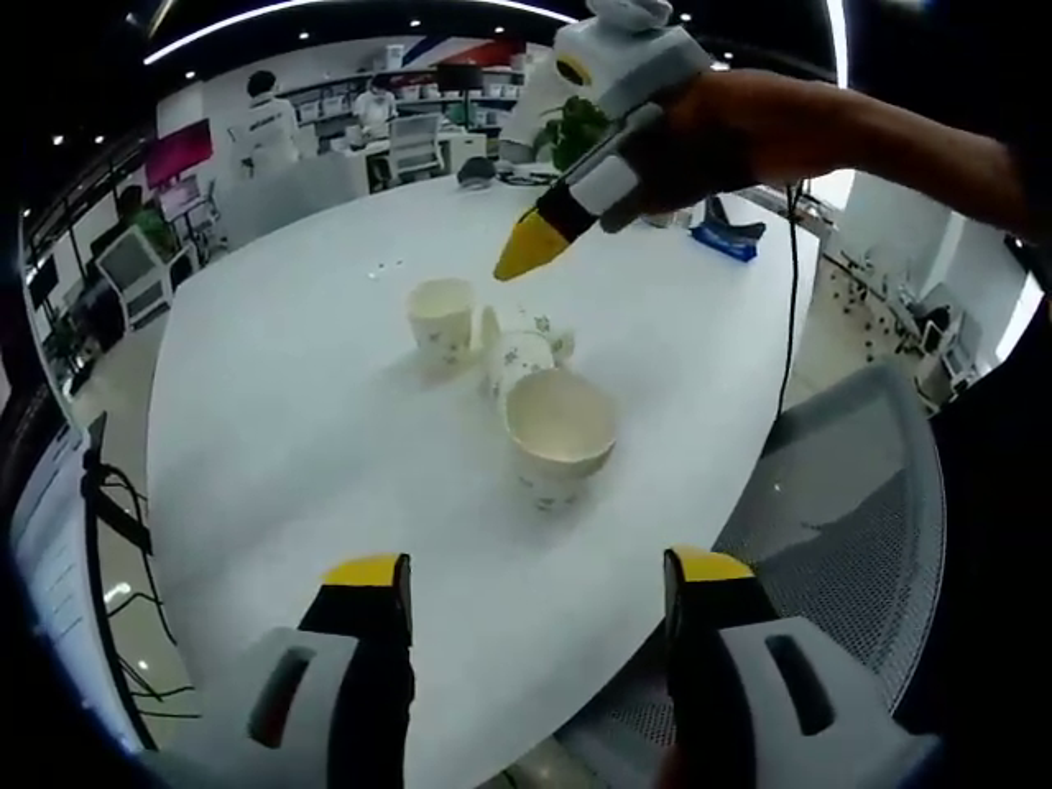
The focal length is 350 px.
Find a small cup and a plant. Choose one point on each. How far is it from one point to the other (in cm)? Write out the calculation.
Small cup: at (439, 303), depth ~ 31.7 cm
Plant: at (571, 135), depth ~ 64.8 cm
Offset across the image ~ 54.8 cm
Depth offset = 64.8 - 31.7 = 33.1 cm
Distance = sqrt(offset across the image**2 + depth offset**2) = sqrt(54.8**2 + 33.1**2) = 64.0 cm
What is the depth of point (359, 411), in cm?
32.2
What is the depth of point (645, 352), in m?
0.409
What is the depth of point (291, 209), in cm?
74.1
